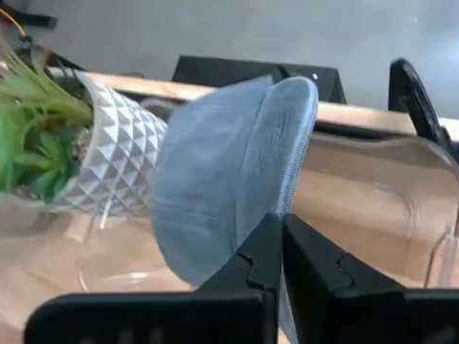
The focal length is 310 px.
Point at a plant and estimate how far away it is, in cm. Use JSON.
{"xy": [21, 125], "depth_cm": 24.2}
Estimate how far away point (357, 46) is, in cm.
120.8
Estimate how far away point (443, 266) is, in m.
0.253
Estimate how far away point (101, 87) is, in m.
0.275
